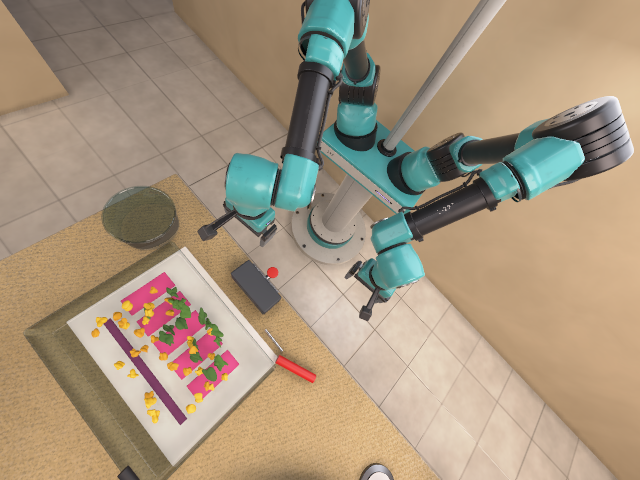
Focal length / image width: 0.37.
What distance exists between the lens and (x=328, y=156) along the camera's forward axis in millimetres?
1086

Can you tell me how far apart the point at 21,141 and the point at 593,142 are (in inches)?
98.40

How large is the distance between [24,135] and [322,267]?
1965 millimetres

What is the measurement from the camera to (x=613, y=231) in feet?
3.16

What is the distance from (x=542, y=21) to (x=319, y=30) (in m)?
0.85

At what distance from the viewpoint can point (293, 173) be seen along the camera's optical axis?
0.42 meters

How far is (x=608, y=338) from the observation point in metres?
1.21

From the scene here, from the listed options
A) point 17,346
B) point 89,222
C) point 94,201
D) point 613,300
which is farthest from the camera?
point 94,201

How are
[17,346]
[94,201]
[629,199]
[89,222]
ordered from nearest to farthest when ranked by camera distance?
1. [17,346]
2. [89,222]
3. [629,199]
4. [94,201]

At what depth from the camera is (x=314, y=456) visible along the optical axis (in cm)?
71.0

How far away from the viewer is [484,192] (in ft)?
1.52

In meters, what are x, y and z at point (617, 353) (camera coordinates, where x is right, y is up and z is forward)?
(1.416, -0.540, 1.221)

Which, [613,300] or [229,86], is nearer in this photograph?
[613,300]

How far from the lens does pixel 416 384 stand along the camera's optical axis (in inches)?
62.93

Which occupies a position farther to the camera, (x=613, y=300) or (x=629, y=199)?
(x=613, y=300)

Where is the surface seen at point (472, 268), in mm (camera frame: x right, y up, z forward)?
(916, -171, 1542)

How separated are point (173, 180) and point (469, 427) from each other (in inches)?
82.60

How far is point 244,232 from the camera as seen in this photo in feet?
5.46

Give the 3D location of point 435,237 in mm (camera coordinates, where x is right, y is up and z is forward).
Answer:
(723, 16, 1606)

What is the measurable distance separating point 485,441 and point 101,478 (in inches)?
76.54

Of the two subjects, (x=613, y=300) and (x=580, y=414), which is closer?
(x=613, y=300)

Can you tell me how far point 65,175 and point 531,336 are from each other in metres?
2.92

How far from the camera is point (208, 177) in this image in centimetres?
173.9
